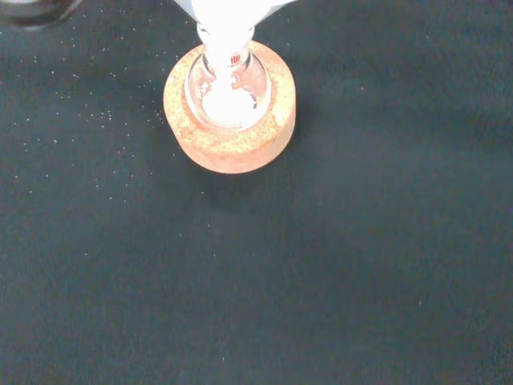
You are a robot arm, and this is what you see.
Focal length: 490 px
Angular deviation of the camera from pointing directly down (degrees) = 20°
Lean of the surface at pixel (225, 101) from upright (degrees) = 37°
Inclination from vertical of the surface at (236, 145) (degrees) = 77°
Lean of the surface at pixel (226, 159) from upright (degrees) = 3°
